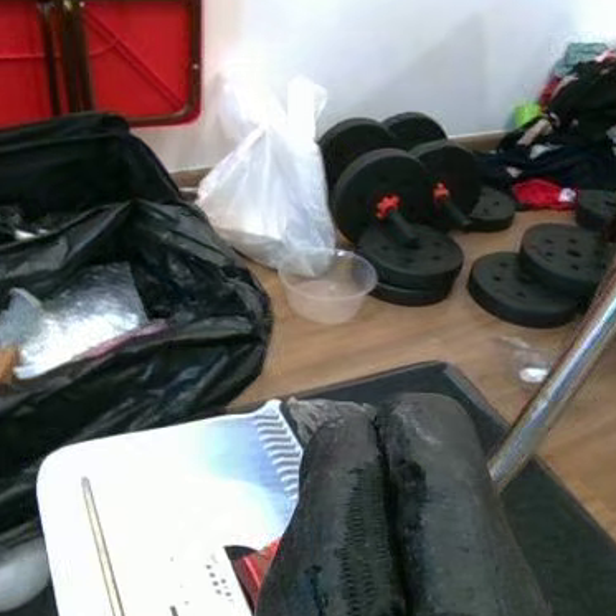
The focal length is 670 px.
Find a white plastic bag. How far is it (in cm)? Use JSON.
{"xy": [261, 197], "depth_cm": 119.8}
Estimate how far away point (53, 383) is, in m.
0.657
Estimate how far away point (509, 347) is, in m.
1.123
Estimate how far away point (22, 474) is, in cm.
64.3
